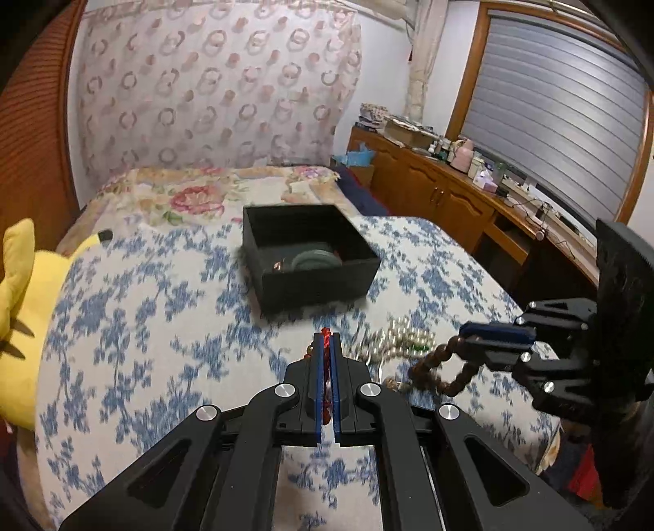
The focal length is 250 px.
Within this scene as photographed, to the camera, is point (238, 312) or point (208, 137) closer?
point (238, 312)

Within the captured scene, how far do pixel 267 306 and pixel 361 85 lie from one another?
2.344 meters

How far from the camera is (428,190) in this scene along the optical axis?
1484 mm

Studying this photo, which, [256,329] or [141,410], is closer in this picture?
[141,410]

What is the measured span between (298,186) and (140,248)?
1.030 metres

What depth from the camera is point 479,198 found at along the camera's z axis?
1177 mm

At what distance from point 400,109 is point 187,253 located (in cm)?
249.5

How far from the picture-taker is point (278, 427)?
0.222 feet

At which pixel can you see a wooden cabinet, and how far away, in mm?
[449, 204], 1362 mm

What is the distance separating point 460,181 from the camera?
4.143 ft

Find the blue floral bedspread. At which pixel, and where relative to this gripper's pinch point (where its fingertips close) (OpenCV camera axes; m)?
(135, 326), offset (-0.193, 0.015, 0.066)

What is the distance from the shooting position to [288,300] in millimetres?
250

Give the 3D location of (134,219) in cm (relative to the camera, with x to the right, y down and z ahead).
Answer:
(-72.8, -22.3, 72.9)

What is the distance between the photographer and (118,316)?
197mm

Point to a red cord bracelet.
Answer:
(325,334)

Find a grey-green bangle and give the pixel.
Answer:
[314, 259]

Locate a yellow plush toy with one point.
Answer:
[24,310]

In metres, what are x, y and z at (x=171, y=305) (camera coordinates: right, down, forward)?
(-0.164, 0.029, 0.229)

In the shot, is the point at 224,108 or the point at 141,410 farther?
the point at 224,108

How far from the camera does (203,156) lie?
1.667 m

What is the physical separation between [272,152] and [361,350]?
6.850 feet

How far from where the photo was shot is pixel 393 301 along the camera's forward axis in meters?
0.306
